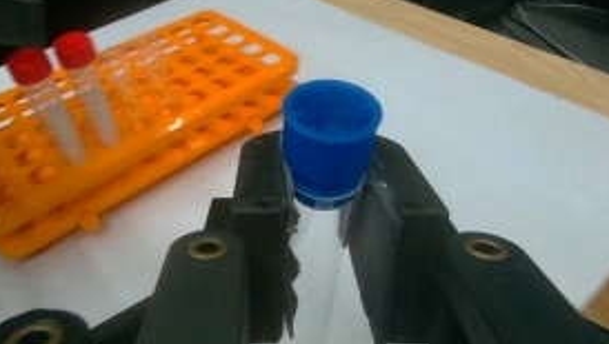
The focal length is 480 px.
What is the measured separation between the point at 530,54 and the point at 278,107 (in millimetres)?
273

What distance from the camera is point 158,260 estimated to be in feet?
0.95

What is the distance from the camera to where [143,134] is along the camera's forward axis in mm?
301

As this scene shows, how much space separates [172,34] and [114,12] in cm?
81.4

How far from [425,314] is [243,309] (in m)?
0.04

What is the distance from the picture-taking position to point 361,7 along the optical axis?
21.93 inches

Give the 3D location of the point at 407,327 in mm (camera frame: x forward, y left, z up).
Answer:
(82, -17, -25)

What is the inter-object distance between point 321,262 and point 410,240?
0.02 metres

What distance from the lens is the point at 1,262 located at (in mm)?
286

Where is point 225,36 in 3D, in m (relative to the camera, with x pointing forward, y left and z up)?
(0.389, 0.065, 0.112)

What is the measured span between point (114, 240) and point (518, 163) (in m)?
0.28

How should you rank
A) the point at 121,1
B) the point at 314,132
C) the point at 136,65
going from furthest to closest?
the point at 121,1 > the point at 136,65 > the point at 314,132

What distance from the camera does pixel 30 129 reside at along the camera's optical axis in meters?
0.31

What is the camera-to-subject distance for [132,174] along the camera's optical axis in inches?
12.29

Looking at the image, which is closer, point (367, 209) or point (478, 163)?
point (367, 209)

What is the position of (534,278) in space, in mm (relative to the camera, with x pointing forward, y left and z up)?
(66, -30, -14)

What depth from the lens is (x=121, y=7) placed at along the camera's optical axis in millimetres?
1100

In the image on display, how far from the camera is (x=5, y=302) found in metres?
0.27

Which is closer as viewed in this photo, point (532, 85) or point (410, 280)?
point (410, 280)

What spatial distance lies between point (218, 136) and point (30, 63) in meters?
0.14

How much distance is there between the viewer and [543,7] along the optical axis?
1.80 m

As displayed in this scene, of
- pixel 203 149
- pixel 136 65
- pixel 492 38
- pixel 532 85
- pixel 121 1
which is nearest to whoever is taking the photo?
pixel 203 149

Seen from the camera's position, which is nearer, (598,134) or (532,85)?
(598,134)
